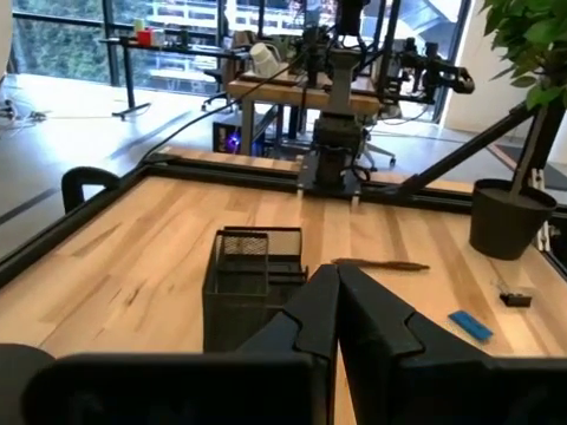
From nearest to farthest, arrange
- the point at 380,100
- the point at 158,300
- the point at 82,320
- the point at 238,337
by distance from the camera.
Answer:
1. the point at 238,337
2. the point at 82,320
3. the point at 158,300
4. the point at 380,100

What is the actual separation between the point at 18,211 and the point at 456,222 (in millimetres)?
2374

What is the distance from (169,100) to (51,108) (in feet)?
4.38

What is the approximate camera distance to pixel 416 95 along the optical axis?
198.9cm

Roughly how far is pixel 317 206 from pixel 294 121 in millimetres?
2765

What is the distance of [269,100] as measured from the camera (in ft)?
6.50

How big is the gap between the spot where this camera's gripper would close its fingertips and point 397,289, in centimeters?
41.3

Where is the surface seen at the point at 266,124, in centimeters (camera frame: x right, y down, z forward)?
(-12.2, -64.8, 283.8)

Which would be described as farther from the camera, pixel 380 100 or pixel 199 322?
pixel 380 100

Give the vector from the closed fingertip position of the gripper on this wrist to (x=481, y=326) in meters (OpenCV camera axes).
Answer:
(0.213, 0.112, 0.319)

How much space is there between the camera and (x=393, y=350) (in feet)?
0.20

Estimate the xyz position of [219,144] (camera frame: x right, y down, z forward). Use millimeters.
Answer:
(-445, -474, 2701)

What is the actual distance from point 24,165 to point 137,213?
2.71 m

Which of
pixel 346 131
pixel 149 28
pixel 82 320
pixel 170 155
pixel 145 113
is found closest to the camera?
pixel 82 320

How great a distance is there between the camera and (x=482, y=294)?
0.49 metres

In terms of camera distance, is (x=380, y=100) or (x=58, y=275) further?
(x=380, y=100)

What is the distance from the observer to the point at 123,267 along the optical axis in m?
0.49

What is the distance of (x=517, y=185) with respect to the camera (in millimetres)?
593

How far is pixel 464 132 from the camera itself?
4.24 metres

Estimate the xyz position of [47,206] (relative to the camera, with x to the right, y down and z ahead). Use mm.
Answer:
(-1379, -38, 2303)

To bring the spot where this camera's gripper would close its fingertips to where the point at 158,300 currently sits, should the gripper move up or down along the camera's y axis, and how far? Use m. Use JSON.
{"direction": "down", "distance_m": 0.080}

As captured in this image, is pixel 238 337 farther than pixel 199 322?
No

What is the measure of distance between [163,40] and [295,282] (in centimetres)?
383.4

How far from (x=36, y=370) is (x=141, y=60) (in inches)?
176.78

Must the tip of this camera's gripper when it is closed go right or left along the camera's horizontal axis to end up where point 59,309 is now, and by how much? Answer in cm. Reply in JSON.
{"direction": "left", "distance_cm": 25.5}

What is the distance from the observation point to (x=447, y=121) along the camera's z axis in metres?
4.25

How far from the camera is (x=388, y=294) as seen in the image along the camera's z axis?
0.271ft
